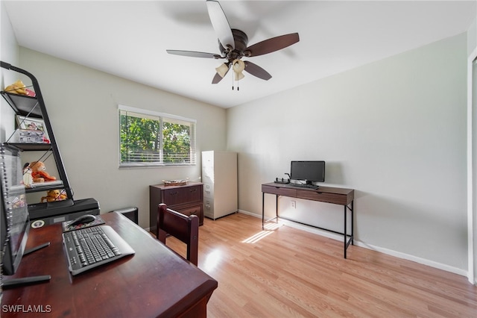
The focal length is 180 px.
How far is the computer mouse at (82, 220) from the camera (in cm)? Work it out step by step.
Edge pixels: (69, 224), (95, 217)
Real span ≈ 19.0 cm
Span in pixels = sqrt((95 - 69)^2 + (224 - 217)^2) = 27 px
Depth = focal length * real span / span in pixels = 180 * 19.0 / 27 = 126.7 cm
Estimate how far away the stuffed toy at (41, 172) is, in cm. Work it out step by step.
Edge pixels: (32, 178), (56, 178)
Real span ≈ 24.1 cm
Span in pixels = 56 - 32 = 24 px
Depth = focal length * real span / span in pixels = 180 * 24.1 / 24 = 180.8 cm
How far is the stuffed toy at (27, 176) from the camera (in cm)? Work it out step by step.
Edge pixels: (27, 162), (27, 186)
Real span ≈ 21.1 cm
Span in pixels = 186 - 162 = 24 px
Depth = focal length * real span / span in pixels = 180 * 21.1 / 24 = 158.3 cm
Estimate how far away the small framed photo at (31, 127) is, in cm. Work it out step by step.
Edge pixels: (15, 118), (47, 134)
Real span ≈ 36.7 cm
Span in pixels = sqrt((47 - 15)^2 + (134 - 118)^2) = 36 px
Depth = focal length * real span / span in pixels = 180 * 36.7 / 36 = 183.5 cm
